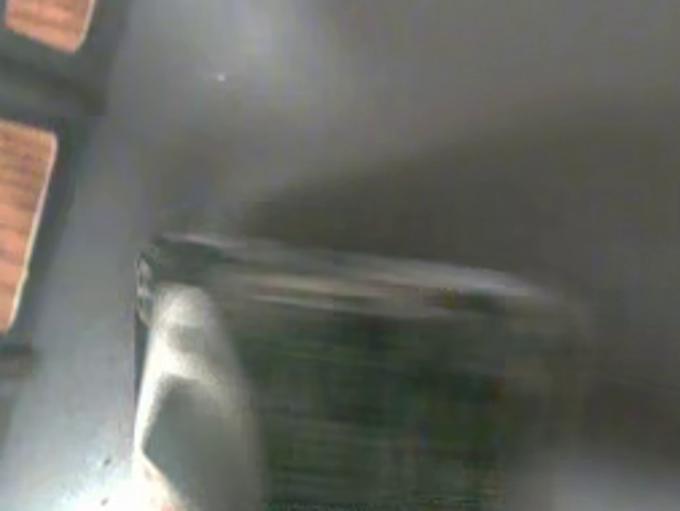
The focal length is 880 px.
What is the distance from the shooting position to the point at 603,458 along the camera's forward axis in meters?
0.11

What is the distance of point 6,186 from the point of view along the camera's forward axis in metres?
0.12

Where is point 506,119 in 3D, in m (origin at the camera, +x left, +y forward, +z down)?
(-0.022, 0.116, -0.018)

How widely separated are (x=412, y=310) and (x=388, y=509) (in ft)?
0.09

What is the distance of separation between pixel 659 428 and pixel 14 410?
89mm

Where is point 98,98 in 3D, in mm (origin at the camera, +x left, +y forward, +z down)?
(32, 123, -21)

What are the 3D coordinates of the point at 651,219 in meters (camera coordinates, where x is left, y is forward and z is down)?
(-0.040, 0.111, -0.005)

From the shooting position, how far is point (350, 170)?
0.12 meters

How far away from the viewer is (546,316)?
0.11 meters

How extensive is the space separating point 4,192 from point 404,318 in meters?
0.06

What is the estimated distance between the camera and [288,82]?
124 millimetres

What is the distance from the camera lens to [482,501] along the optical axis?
4.61 inches

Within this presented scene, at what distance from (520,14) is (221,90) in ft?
0.14

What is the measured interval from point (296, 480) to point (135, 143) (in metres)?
0.05

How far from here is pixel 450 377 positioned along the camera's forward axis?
0.12 m

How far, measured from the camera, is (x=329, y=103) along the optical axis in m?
0.12

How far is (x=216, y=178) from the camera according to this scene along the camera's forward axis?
125mm

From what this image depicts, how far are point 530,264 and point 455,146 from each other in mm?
19
